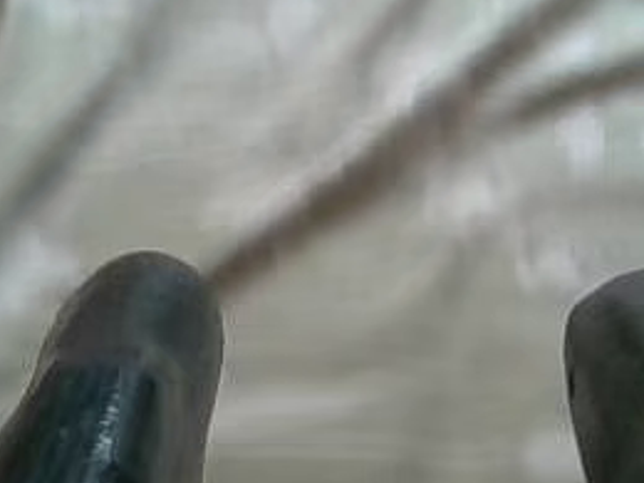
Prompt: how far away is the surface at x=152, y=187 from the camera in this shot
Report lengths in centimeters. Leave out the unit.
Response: 38.8

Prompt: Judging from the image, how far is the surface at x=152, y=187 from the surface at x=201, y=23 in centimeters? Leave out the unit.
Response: 9.0

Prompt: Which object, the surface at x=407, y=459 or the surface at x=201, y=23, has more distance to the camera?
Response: surface at x=201, y=23

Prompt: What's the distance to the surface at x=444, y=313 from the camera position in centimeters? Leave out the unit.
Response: 37.1

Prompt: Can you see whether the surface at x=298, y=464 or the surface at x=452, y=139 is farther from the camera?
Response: surface at x=452, y=139

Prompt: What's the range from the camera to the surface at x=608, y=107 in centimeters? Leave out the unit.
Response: 43.2

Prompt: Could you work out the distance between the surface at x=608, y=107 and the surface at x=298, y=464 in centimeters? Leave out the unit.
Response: 21.1

